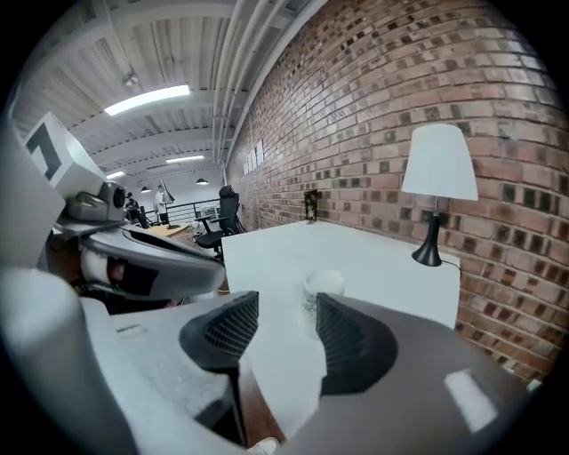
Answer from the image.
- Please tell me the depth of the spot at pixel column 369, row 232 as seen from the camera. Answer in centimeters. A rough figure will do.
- 57 centimeters
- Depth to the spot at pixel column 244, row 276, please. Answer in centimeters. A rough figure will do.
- 34 centimeters
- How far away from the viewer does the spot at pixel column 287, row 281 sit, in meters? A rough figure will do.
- 0.31 meters
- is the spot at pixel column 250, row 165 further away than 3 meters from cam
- No
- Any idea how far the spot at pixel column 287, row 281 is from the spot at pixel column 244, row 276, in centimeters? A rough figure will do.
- 12 centimeters
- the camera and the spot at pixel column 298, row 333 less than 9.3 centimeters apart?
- No
